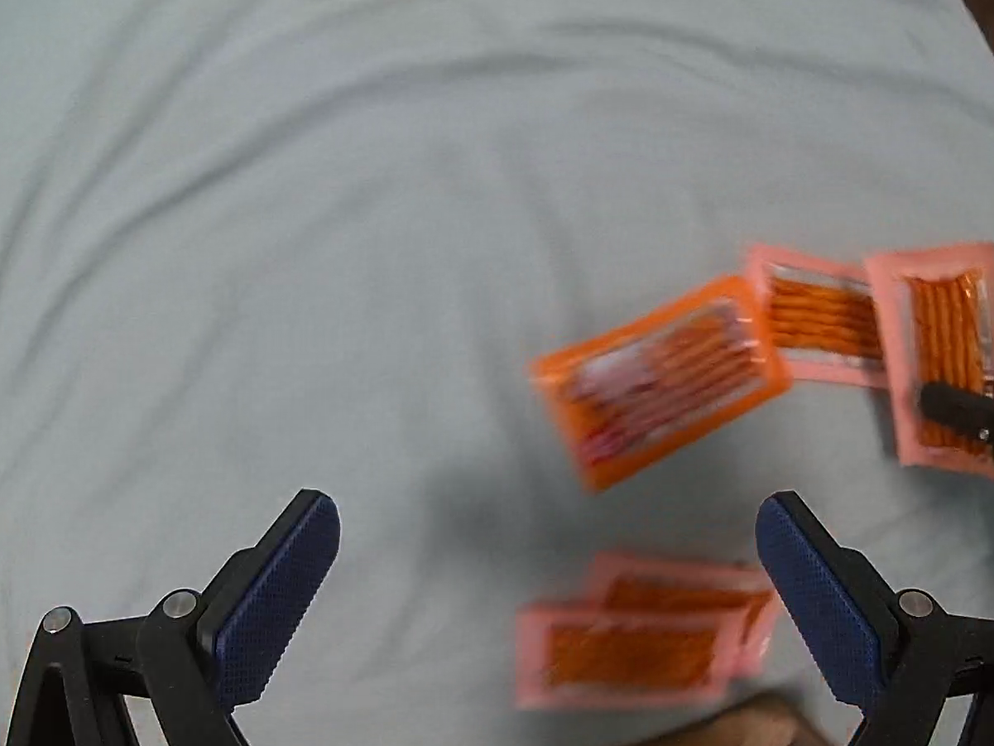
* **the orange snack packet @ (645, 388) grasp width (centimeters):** 5.7
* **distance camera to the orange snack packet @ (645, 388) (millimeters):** 213
